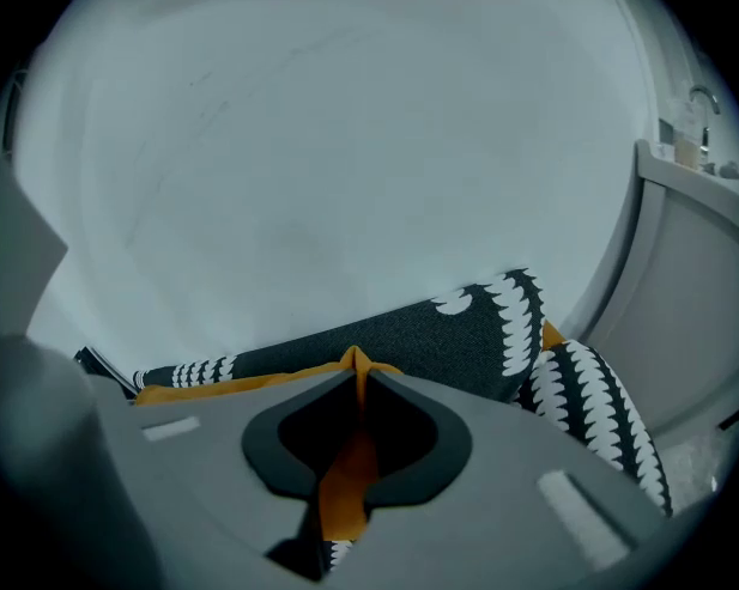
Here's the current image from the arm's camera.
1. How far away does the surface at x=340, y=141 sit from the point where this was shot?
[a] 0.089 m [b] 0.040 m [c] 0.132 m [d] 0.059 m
[c]
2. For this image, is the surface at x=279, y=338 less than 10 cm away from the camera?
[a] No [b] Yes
[a]
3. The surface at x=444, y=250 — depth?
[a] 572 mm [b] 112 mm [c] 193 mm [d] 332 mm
[c]
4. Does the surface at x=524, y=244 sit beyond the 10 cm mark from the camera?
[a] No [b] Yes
[b]
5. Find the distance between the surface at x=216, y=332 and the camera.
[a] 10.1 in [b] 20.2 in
[a]
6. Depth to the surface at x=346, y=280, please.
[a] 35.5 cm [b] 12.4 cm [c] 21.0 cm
[c]
